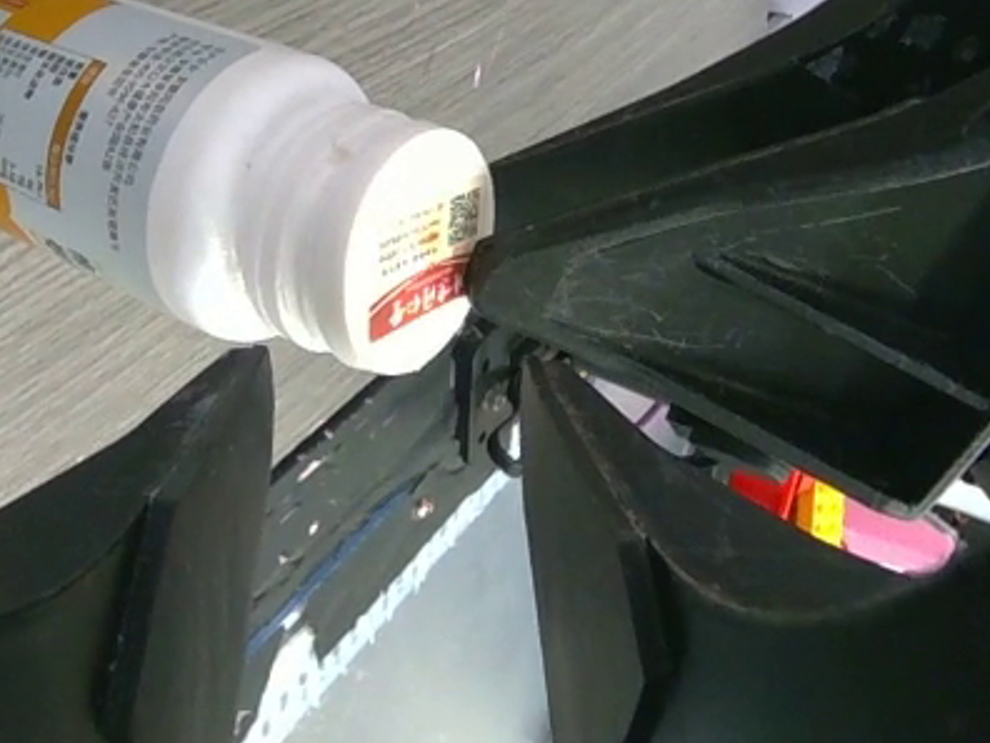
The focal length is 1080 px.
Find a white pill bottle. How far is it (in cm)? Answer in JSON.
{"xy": [126, 168], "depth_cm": 16.4}
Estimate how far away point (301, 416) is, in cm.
36.2
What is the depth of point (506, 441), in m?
0.507
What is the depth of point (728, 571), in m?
0.071
